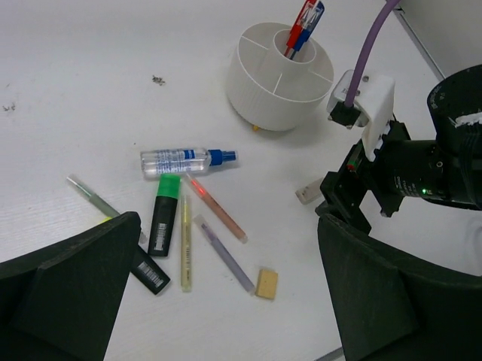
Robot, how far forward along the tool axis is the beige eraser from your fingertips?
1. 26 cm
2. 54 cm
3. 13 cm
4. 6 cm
4.
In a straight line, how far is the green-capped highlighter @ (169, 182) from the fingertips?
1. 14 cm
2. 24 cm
2.
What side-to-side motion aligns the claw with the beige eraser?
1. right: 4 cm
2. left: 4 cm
1.
